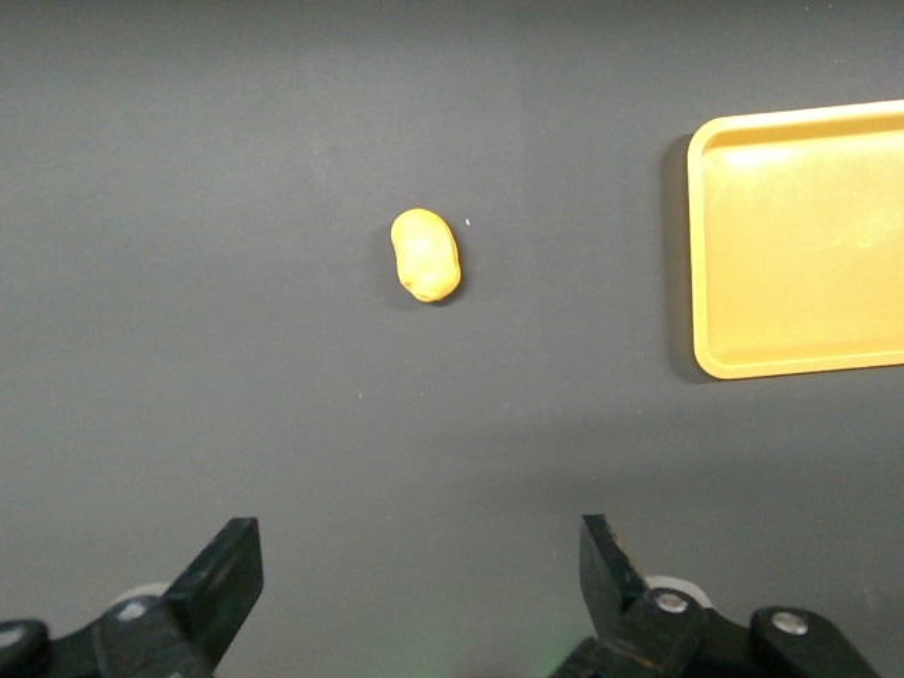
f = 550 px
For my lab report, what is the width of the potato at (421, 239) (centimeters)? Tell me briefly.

In reality, the potato at (421, 239) is 5.9 cm wide.

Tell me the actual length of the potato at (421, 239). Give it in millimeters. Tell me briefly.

The estimate for the length of the potato at (421, 239) is 94 mm.

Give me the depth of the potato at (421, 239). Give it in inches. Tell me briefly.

The camera sees the potato at (421, 239) at a depth of 21.1 in.

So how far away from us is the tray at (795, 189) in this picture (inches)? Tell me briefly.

The tray at (795, 189) sits 22.3 in from the camera.

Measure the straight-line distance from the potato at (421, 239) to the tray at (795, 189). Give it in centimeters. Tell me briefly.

The distance of the potato at (421, 239) from the tray at (795, 189) is about 39.3 cm.

